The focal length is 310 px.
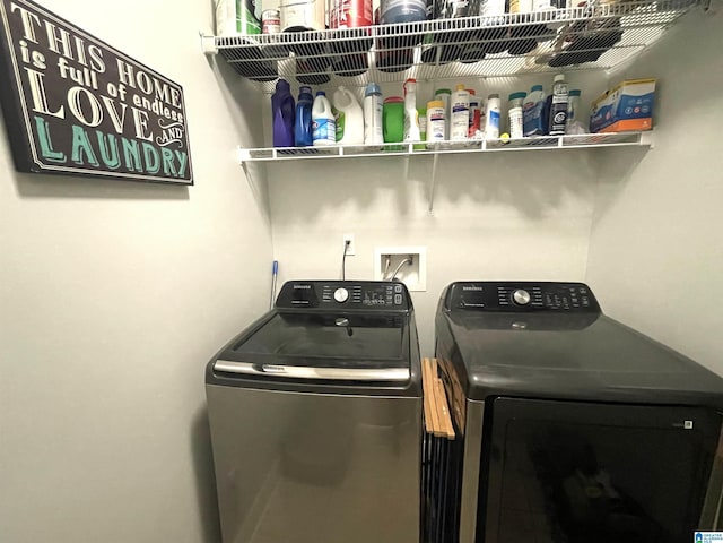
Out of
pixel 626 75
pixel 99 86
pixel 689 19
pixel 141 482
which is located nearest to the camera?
pixel 99 86

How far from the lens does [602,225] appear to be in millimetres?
1414

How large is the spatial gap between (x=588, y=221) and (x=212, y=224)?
169cm

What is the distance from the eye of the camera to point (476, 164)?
1512mm

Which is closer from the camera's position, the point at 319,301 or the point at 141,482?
the point at 141,482

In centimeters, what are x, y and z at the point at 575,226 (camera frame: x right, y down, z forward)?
(105, -22, 151)

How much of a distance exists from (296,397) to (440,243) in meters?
1.06

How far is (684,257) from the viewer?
100 centimetres

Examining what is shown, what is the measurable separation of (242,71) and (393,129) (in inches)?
27.0

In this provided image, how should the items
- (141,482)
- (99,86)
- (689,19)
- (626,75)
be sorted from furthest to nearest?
(626,75), (689,19), (141,482), (99,86)

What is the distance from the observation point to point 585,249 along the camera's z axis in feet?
5.03

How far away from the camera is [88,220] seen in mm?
691

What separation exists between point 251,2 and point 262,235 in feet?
3.03

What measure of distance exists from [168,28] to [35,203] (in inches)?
26.5

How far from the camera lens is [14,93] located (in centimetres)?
53

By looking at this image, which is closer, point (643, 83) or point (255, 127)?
point (643, 83)

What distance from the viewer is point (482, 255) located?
159 cm

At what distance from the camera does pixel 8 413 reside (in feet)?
1.81

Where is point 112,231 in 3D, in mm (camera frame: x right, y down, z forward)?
(-598, -96, 745)

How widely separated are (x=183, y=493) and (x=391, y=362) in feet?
2.68

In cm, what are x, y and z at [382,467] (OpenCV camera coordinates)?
(6, 56, 88)

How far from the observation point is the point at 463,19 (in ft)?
3.26

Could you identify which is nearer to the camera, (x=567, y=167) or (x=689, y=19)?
(x=689, y=19)
